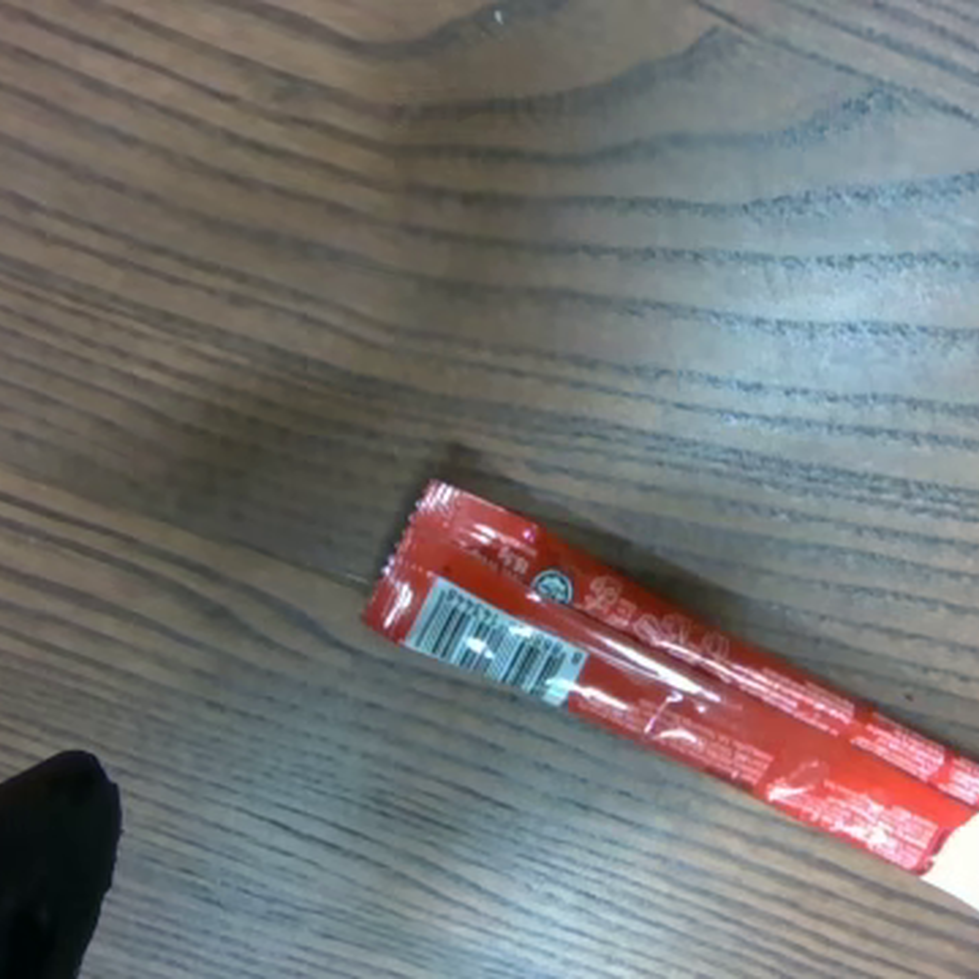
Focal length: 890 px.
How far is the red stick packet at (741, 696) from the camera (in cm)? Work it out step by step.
Actual size ≈ 2.6 cm
Opposite edges: (707, 771), (762, 653)
Size in the image = √((762 - 707)² + (771 - 653)²) = 130 px
Distance from the camera = focal length · actual size / size in the image = 890 · 2.6 / 130 = 17.8 cm
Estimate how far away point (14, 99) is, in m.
0.160
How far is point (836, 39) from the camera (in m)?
0.158
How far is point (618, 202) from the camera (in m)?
0.163
